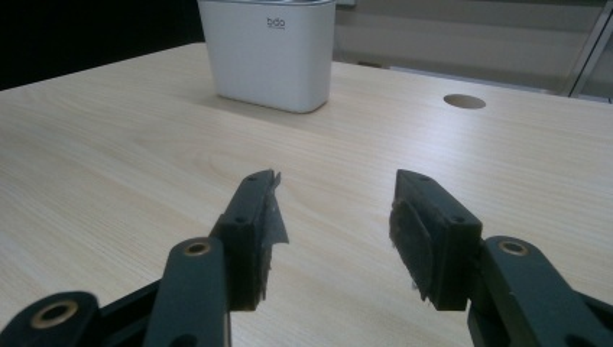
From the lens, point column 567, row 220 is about 8.3in away.
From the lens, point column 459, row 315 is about 6.1in away.
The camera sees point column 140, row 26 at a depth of 35.1in.
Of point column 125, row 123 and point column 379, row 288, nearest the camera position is point column 379, row 288.
